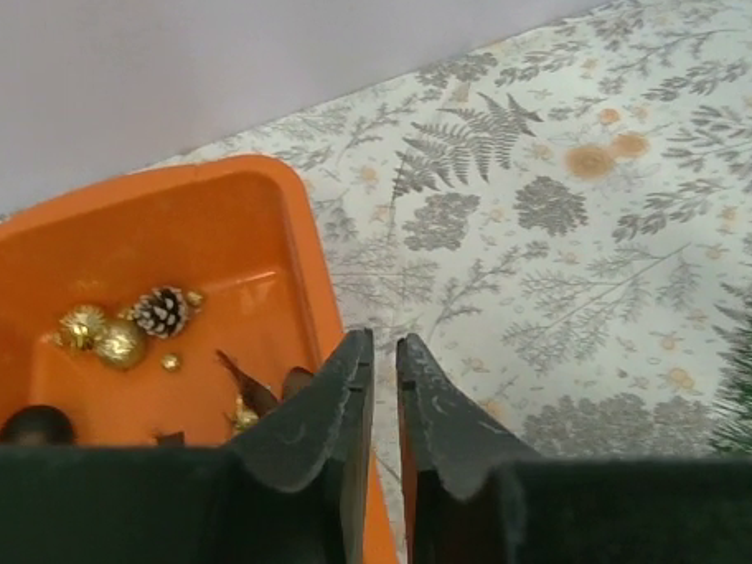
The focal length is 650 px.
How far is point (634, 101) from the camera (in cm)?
58.6
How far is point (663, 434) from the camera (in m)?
0.42
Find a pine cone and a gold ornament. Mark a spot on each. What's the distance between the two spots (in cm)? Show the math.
Pine cone: at (160, 312), depth ≈ 48.4 cm
Gold ornament: at (119, 345), depth ≈ 47.9 cm
Gap across the image ≈ 3.8 cm
Depth gap = 48.4 - 47.9 = 0.5 cm
Distance = sqrt(gap across the image^2 + depth gap^2) = sqrt(3.8^2 + 0.5^2) = 3.8 cm
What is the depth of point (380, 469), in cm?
43.2
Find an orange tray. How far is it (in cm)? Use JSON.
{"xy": [221, 230], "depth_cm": 48.9}
